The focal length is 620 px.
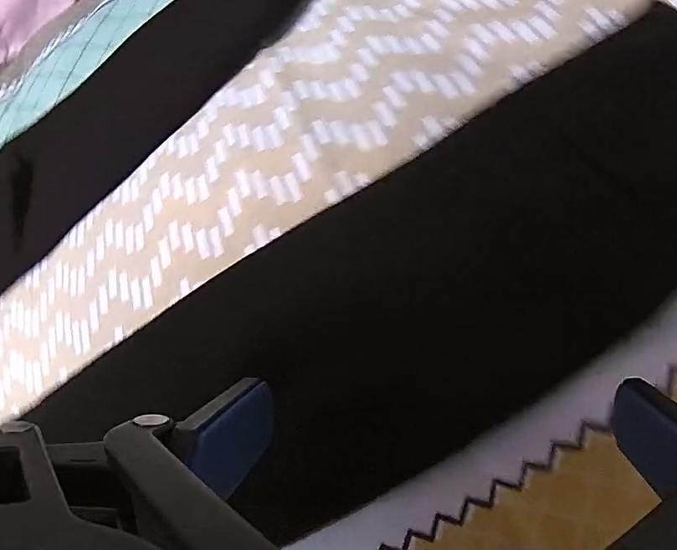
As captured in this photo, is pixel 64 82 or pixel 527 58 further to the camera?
pixel 64 82

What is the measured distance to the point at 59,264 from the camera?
0.323m

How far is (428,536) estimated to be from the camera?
173 millimetres

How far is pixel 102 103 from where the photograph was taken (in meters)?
0.372

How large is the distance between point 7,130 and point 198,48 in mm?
193

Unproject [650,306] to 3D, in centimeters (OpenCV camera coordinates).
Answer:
(9.4, 1.1, 17.3)

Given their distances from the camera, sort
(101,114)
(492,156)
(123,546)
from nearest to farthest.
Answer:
(123,546)
(492,156)
(101,114)

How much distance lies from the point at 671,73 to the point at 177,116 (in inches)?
9.76

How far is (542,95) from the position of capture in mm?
224

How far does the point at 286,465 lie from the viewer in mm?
201

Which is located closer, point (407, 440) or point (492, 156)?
point (407, 440)

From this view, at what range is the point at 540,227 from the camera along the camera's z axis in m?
0.200

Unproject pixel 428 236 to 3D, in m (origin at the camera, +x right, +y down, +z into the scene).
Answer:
(0.031, -0.013, 0.218)

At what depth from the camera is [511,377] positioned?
0.597ft

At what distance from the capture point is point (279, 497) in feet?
0.649

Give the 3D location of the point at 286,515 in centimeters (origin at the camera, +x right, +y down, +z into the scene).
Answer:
(-1.9, 7.8, 19.5)

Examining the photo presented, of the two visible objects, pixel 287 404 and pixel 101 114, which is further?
pixel 101 114

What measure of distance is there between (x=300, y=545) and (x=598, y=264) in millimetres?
131

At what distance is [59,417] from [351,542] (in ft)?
0.488

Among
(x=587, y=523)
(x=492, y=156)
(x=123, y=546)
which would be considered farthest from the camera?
(x=492, y=156)

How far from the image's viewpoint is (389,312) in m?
0.210

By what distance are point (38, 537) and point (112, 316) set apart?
0.759 feet

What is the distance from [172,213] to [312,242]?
0.091 metres
